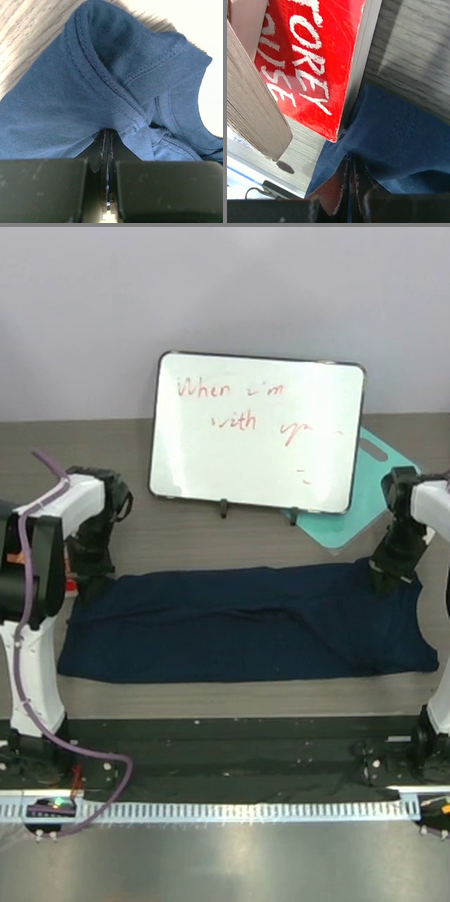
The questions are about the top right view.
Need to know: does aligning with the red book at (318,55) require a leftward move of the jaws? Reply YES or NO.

YES

